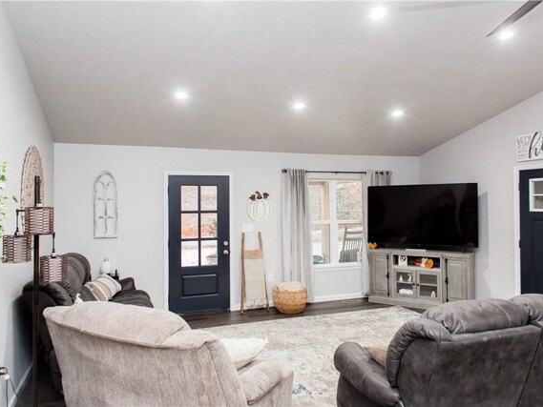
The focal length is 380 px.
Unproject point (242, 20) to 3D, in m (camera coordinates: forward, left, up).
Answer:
(3.03, 0.23, 1.47)

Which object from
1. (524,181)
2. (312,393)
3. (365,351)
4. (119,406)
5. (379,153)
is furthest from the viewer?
(379,153)

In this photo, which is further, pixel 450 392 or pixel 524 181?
pixel 524 181

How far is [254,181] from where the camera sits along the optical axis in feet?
19.1

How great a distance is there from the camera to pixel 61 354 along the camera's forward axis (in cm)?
199

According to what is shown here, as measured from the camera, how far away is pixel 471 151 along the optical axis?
18.5ft

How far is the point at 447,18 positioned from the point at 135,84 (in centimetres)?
296

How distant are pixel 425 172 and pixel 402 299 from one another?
7.65 ft

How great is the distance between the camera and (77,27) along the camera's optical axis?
9.82ft

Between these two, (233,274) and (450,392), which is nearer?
(450,392)

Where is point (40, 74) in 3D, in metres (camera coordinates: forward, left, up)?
(3.58, 2.17, 1.21)

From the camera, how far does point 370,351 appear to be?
90.2 inches

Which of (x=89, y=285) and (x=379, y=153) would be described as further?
(x=379, y=153)

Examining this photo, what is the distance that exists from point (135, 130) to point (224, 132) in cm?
115

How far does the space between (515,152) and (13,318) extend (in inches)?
229

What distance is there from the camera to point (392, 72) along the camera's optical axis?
12.9 feet

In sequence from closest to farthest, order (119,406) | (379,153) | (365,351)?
1. (119,406)
2. (365,351)
3. (379,153)

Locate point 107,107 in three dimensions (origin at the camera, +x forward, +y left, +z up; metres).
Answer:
(4.26, 1.84, 1.08)

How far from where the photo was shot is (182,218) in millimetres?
5460

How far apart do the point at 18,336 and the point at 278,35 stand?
10.7 feet

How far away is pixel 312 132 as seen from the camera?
538cm

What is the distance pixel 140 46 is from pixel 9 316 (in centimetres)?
236

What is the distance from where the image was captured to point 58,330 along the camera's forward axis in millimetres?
1919
